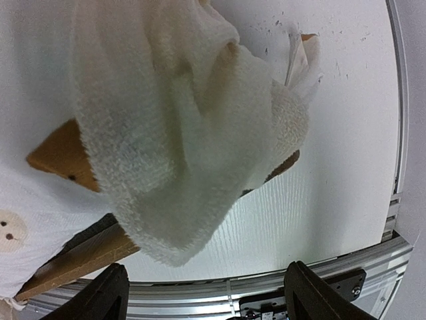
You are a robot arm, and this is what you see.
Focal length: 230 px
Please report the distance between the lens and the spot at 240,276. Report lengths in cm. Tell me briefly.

The range from the camera to the spot at 240,276 is 28.4 cm.

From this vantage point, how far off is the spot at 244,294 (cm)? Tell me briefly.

The range from the camera to the spot at 244,294 is 28.0 cm.

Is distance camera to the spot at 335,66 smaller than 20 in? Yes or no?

yes

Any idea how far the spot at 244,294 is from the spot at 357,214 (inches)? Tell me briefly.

The spot at 244,294 and the spot at 357,214 sit about 7.5 in from each other.

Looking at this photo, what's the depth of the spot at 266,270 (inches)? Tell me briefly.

In this image, the depth of the spot at 266,270 is roughly 11.0 in.

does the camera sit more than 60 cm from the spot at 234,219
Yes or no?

no

